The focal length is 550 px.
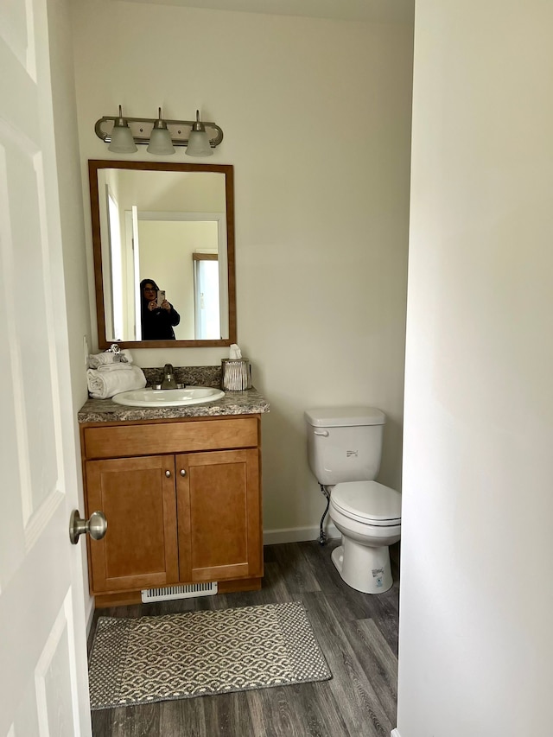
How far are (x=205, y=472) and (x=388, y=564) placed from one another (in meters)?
0.99

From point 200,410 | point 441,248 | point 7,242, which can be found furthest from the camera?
point 200,410

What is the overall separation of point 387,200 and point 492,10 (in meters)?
1.92

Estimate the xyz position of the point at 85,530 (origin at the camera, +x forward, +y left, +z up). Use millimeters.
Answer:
(1020, 352, -298)

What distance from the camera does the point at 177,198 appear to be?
273cm

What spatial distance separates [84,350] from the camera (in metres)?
2.51

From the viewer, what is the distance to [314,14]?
2732 millimetres

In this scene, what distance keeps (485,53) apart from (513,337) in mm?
595

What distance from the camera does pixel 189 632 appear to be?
2270 millimetres

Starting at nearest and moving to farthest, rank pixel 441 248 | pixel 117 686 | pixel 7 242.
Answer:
pixel 7 242 < pixel 441 248 < pixel 117 686

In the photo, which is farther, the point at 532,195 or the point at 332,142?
the point at 332,142

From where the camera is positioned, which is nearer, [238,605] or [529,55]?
[529,55]

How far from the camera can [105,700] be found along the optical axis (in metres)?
1.89

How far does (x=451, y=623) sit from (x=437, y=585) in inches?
3.8

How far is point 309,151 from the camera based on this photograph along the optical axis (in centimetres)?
287

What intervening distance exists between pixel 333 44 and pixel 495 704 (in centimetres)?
289

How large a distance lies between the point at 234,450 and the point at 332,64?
6.62 ft

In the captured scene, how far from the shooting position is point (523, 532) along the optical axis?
1.04m

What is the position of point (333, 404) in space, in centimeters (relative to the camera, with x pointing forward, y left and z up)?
(308, -32, -20)

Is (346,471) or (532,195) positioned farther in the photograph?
(346,471)

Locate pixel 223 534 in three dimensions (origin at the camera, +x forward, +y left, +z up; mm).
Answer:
(2475, 238, -743)

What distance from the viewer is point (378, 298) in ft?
10.0

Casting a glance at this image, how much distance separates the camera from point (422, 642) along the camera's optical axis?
148cm
